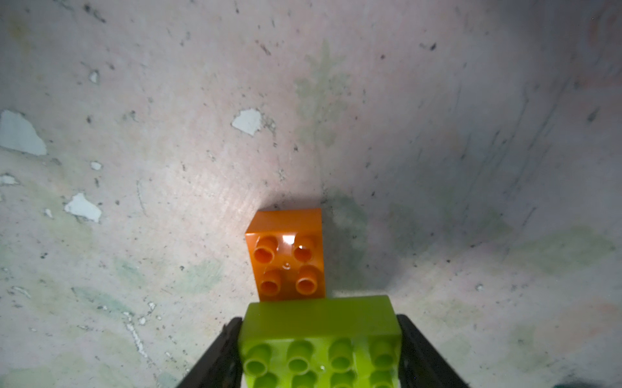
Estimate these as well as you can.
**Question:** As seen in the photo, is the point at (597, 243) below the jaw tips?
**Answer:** No

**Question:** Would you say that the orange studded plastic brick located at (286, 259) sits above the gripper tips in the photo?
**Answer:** Yes

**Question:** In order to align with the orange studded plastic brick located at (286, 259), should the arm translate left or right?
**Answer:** Left

